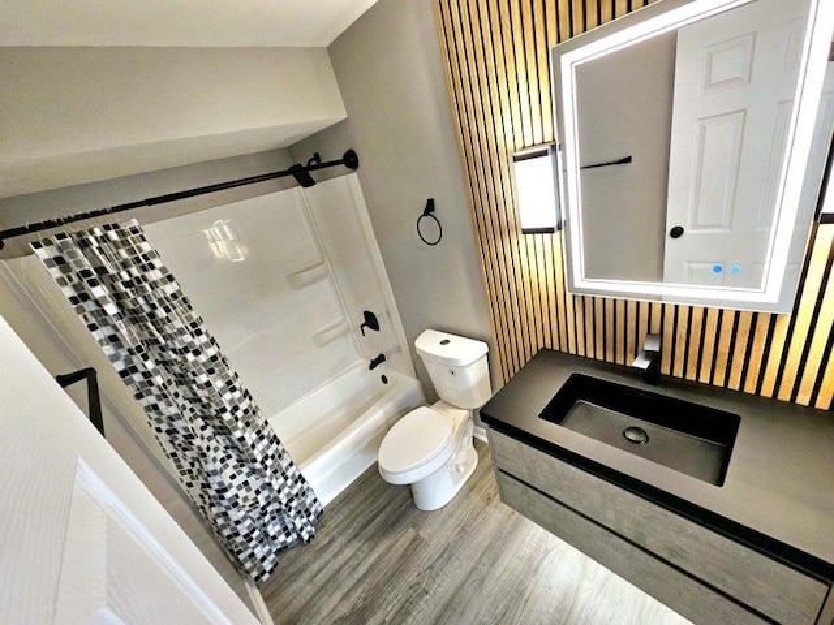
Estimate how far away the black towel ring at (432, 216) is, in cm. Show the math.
Opposite edges: (426, 199), (438, 244)
True span ≈ 23.9 cm
Span in pixels = √((438 − 426)² + (244 − 199)²) = 47 px
Focal length ≈ 350 px
Depth = focal length × true span / span in pixels = 350 × 23.9 / 47 = 178.0 cm
